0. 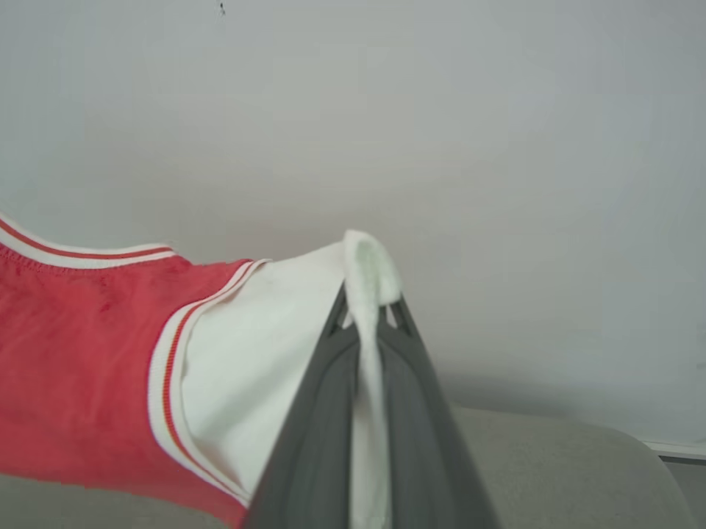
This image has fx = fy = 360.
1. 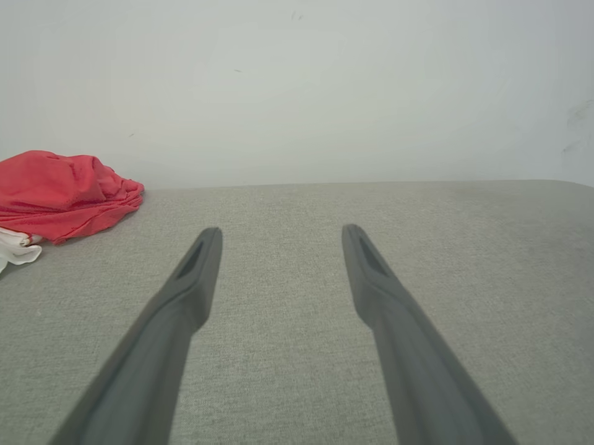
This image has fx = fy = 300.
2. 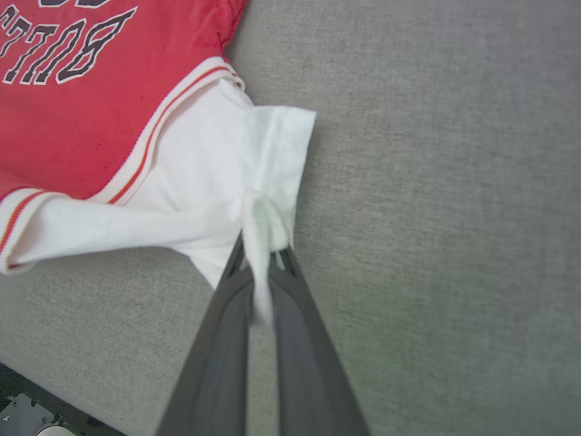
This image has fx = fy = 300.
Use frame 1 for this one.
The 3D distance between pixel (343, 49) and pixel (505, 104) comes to 39.9cm.
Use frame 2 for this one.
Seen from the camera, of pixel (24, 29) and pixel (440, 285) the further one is pixel (24, 29).
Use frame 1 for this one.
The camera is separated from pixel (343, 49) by 55.0cm.
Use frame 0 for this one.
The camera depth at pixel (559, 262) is 45.6cm.
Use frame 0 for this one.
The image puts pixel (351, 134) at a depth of 40.3cm.
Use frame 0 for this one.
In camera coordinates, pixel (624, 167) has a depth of 36.8cm.
